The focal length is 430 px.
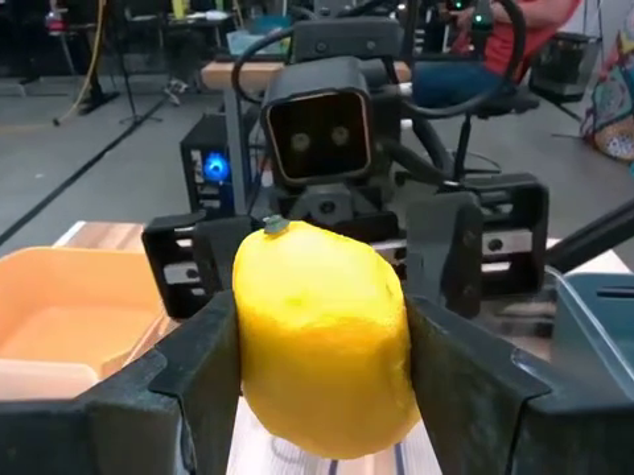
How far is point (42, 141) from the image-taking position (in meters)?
3.264

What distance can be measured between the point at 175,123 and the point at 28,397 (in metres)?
3.536

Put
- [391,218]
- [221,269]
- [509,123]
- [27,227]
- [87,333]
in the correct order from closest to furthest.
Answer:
[221,269] < [391,218] < [87,333] < [27,227] < [509,123]

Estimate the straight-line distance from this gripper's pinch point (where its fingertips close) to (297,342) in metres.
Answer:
0.016

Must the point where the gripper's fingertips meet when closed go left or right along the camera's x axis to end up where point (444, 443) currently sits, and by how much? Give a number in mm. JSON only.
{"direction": "right", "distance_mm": 23}

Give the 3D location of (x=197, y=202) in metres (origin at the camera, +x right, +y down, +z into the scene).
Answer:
(-0.590, -0.172, 2.068)

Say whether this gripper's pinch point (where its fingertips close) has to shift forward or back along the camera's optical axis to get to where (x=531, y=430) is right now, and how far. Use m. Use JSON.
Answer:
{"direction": "back", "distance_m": 0.050}

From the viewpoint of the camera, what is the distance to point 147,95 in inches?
165.33

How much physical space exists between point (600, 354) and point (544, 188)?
208mm

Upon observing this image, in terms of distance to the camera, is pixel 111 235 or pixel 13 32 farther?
pixel 13 32

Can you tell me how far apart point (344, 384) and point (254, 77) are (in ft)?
5.194

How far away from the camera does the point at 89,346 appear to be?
1.384ft

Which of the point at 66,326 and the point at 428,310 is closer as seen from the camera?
the point at 428,310

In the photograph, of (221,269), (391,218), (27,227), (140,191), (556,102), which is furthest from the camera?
(556,102)

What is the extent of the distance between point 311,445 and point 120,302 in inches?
16.60

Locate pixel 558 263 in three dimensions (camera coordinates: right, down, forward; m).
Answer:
(0.218, 0.024, 0.404)

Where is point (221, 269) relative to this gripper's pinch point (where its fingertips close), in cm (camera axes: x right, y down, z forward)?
(-4.2, -0.7, 6.9)

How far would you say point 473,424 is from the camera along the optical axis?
2.91 inches

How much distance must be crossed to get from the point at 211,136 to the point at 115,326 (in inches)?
64.64

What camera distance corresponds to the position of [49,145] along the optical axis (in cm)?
320.8

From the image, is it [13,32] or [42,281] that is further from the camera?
[13,32]

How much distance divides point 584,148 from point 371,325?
3.478 m

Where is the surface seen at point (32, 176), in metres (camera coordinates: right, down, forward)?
(-1.941, -0.419, 2.758)

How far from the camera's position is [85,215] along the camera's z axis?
2312 mm

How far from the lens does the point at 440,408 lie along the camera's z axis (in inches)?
3.36

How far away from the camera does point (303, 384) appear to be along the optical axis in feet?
0.323

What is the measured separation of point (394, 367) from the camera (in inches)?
3.82
